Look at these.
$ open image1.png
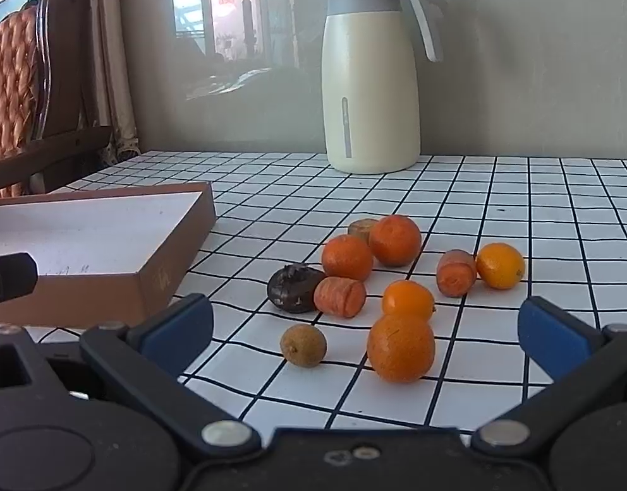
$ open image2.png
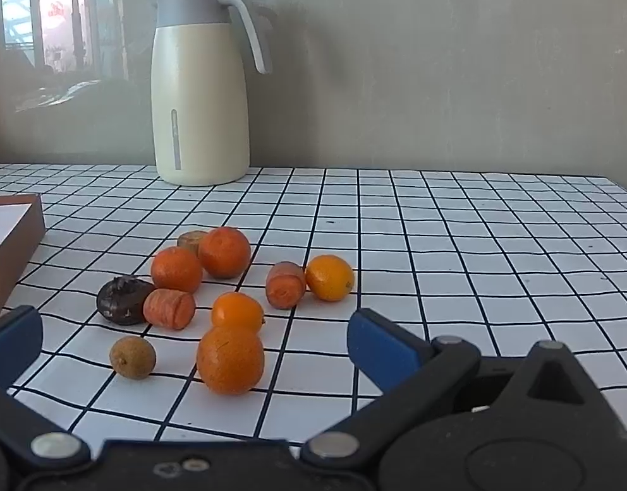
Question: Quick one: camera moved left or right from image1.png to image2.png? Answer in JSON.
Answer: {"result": "right"}

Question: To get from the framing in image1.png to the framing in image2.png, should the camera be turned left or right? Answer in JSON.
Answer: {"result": "right"}

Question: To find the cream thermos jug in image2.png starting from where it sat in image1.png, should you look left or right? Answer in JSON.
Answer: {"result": "left"}

